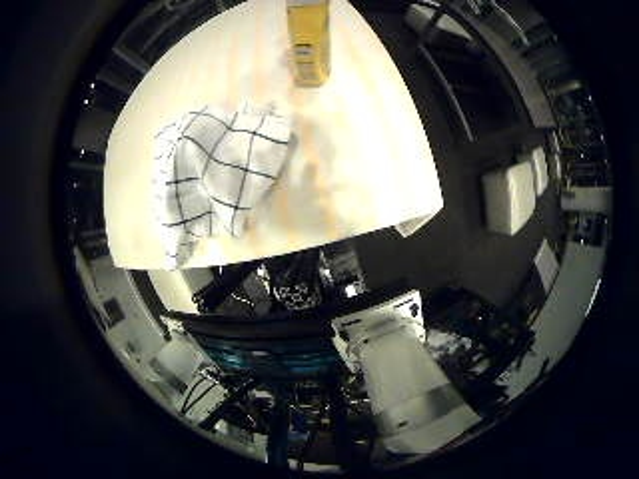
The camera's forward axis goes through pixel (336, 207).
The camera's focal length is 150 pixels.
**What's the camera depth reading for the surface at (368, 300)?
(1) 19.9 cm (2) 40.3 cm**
(1)

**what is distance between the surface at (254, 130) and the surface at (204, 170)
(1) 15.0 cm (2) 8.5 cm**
(2)

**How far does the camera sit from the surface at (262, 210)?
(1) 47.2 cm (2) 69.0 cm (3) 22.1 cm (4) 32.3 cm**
(3)

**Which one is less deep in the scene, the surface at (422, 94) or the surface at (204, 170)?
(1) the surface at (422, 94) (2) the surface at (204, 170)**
(2)

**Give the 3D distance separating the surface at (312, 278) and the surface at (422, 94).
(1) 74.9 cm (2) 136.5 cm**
(2)

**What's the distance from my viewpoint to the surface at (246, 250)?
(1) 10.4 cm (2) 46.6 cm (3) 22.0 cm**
(3)

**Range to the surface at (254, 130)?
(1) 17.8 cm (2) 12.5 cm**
(1)

